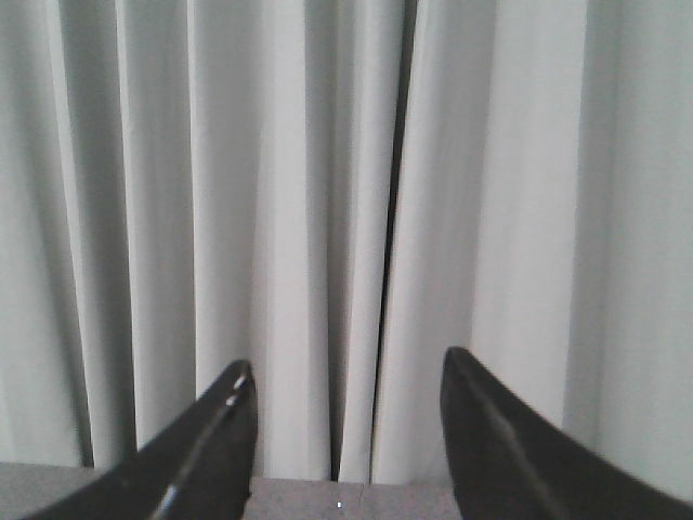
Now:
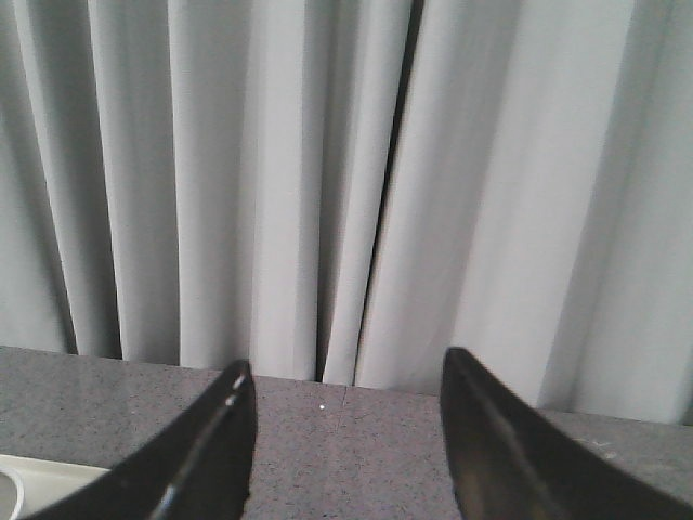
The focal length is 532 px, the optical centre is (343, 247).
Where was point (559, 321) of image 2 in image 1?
[565, 397]
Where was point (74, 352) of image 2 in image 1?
[90, 466]
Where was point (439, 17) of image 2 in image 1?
[417, 130]
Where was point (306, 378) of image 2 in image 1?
[322, 478]
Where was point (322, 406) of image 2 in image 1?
[339, 504]
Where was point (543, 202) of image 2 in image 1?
[530, 281]
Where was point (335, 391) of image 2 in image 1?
[351, 489]
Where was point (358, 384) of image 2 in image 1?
[375, 480]
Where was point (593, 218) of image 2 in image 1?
[579, 293]
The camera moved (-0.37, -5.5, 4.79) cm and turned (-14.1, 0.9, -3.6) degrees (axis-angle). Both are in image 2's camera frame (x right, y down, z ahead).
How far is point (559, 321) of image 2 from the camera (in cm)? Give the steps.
In image 1: (565, 397)
Lens distortion: small
Without the rotation = (565, 397) rotated by (14.1, -0.9, 3.6) degrees = (541, 274)
Shift in y = 274 − 321 = -47 px
Pixels from centre = 274 − 247 = 27 px
Depth = (focal length × move down − pixels from centre × move ahead) ÷ shift = (532 × (-5.5) − 27 × 4.79) ÷ (-47) = (-2926 − 129.33) ÷ (-47) = -3055.33 ÷ (-47) = 65.0 cm
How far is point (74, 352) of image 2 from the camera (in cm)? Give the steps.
In image 1: (90, 466)
Lens distortion: small
Without the rotation = (90, 466) rotated by (14.1, -0.9, 3.6) degrees = (87, 310)
Shift in y = 310 − 352 = -42 px
Pixels from centre = 310 − 247 = 63 px
Depth = (focal length × move down − pixels from centre × move ahead) ÷ shift = (532 × (-5.5) − 63 × 4.79) ÷ (-42) = (-2926 − 301.77) ÷ (-42) = -3227.77 ÷ (-42) = 76.9 cm
